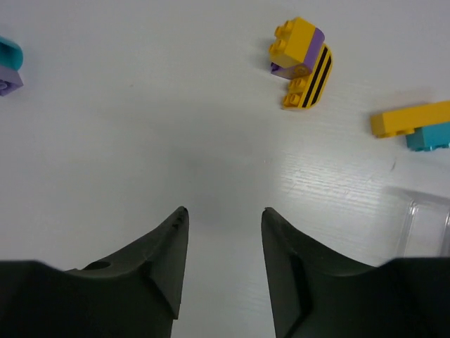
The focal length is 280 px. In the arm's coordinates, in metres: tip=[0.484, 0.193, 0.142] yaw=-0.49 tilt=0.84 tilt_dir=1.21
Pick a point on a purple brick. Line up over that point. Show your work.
Purple brick: at (11, 82)
Where the gripper would land: (245, 191)
Gap right in the picture ≈ -0.264 m
Gap up in the picture ≈ 0.125 m
Picture right, in the arm's axes = (cos(yaw), sin(yaw)) = (cos(-0.49), sin(-0.49)) = (0.882, -0.471)
Picture up, in the arm's axes = (-sin(yaw), cos(yaw)) = (0.471, 0.882)
Move = gap right * picture right + gap up * picture up = -0.264 * (0.882, -0.471) + 0.125 * (0.471, 0.882) = (-0.174, 0.235) m
Goal = tip + move = (0.484, 0.193) + (-0.174, 0.235) = (0.310, 0.428) m
Distance to move = sqrt((-0.174)^2 + 0.235^2) = 0.292 m
Already lined up (within 0.02 m)? 0.292 >= 0.02, so no
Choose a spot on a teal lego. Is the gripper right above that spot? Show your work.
Teal lego: at (430, 137)
Where the gripper would land: (245, 191)
Gap right in the picture ≈ 0.169 m
Gap up in the picture ≈ 0.051 m
Picture right, in the arm's axes = (cos(yaw), sin(yaw)) = (cos(-0.49), sin(-0.49)) = (0.882, -0.471)
Picture up, in the arm's axes = (-sin(yaw), cos(yaw)) = (0.471, 0.882)
Move = gap right * picture right + gap up * picture up = 0.169 * (0.882, -0.471) + 0.051 * (0.471, 0.882) = (0.173, -0.035) m
Goal = tip + move = (0.484, 0.193) + (0.173, -0.035) = (0.657, 0.158) m
Distance to move = sqrt(0.173^2 + (-0.035)^2) = 0.177 m
Lined up (within 0.02 m)? 0.177 >= 0.02, so no
